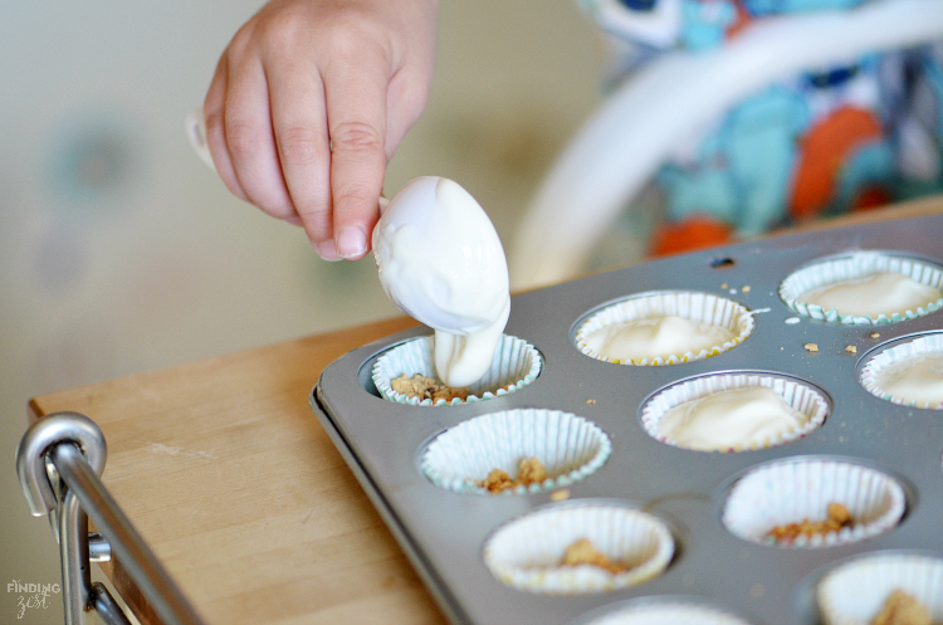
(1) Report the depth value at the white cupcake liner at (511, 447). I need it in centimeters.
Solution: 37.4 cm
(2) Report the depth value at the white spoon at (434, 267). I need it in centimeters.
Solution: 36.6 cm
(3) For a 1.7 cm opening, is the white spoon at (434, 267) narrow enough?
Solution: no
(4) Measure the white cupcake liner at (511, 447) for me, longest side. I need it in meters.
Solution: 0.050 m
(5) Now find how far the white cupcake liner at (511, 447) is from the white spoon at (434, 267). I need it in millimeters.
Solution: 52 mm
